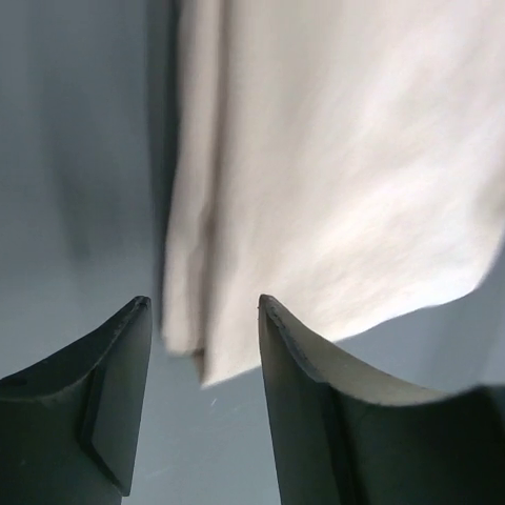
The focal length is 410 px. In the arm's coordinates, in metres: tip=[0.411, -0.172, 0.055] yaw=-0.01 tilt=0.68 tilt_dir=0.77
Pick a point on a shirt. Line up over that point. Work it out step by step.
Shirt: pixel (354, 158)
Spot straight below the gripper: (165, 270)
Gap right in the picture ≈ 0.079 m
Gap up in the picture ≈ 0.043 m
Picture right, in the arm's axes = (cos(yaw), sin(yaw)) = (cos(-0.01), sin(-0.01)) = (1.000, -0.010)
Picture up, in the arm's axes = (-sin(yaw), cos(yaw)) = (0.010, 1.000)
Move = gap right × picture right + gap up × picture up = 0.079 × (1.000, -0.010) + 0.043 × (0.010, 1.000) = (0.079, 0.042) m
Goal = tip + move = (0.411, -0.172) + (0.079, 0.042) = (0.490, -0.130) m
Distance to move = √(0.079² + 0.042²) = 0.089 m
Lined up before the move (within 0.02 m)? 0.089 ≥ 0.02, so no
